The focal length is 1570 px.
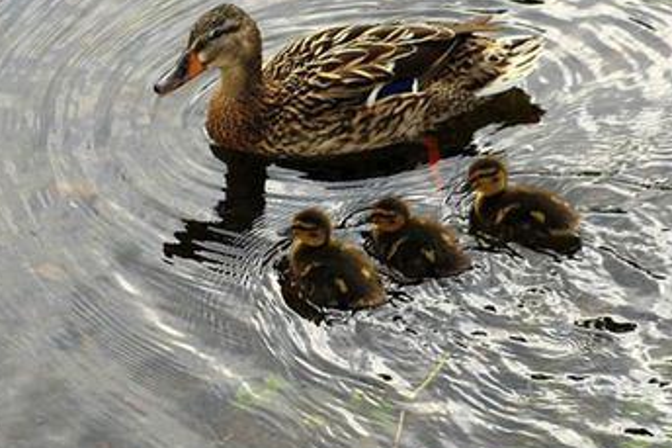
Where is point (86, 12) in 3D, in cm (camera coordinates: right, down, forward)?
(-107, -91, 670)

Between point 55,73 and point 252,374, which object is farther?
point 55,73

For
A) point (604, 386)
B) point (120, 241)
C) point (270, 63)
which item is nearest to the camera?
point (604, 386)

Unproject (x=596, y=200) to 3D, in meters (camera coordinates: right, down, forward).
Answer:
(0.89, -0.08, 5.42)

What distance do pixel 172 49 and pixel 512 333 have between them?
235 centimetres

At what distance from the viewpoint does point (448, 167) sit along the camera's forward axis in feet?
19.6

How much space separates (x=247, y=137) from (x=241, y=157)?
0.08 metres

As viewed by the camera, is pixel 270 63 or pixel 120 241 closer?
pixel 120 241

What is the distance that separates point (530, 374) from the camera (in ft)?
15.2

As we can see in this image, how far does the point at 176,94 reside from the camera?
254 inches

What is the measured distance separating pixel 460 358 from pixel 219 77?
7.55 feet

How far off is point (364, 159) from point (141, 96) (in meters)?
0.93

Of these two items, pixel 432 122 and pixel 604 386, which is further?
pixel 432 122

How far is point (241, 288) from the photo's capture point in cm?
522

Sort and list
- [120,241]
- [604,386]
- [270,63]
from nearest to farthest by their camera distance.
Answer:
[604,386] → [120,241] → [270,63]

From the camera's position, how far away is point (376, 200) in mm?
5779

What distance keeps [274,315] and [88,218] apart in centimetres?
89

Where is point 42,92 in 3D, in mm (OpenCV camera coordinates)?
(-1177, -524, 6238)

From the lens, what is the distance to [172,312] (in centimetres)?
507

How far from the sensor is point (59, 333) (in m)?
5.00

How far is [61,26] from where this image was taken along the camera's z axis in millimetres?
6615

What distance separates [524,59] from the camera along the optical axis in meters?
6.22

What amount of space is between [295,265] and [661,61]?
1.92 meters
